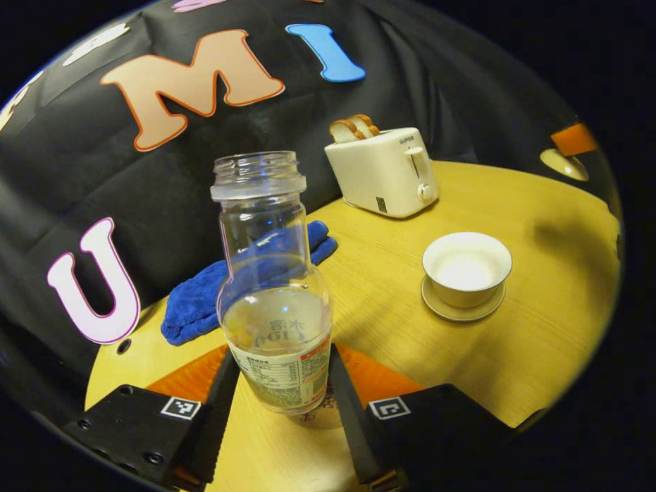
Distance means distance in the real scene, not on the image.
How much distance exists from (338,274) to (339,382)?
0.216 metres

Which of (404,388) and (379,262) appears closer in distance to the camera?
(404,388)

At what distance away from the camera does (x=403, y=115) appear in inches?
20.38

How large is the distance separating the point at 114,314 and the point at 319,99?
72.5 cm

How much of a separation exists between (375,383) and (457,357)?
11.1 cm

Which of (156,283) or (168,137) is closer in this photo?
(168,137)

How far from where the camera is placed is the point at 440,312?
0.183 meters

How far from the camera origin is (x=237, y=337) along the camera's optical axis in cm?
8.9

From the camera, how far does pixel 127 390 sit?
45mm

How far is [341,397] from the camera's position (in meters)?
0.086

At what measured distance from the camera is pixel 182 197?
374 mm

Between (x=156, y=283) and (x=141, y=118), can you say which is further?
(x=156, y=283)

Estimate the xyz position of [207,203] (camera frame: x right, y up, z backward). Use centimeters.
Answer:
(-24.4, 10.3, -40.9)

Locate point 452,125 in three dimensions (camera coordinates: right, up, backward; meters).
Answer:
(0.419, 0.427, -0.539)

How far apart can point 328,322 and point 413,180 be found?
1.018 ft

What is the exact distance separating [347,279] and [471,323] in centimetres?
17.0

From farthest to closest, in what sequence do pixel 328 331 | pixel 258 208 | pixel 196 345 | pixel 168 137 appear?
pixel 168 137 → pixel 196 345 → pixel 328 331 → pixel 258 208

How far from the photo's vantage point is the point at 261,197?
0.078 m

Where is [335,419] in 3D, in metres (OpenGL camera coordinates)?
(0.015, -0.150, -0.125)

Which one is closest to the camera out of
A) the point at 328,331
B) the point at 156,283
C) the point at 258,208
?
the point at 258,208

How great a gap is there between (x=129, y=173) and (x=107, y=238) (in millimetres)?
163

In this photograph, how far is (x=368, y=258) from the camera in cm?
32.0

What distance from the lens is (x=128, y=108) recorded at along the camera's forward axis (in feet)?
0.752
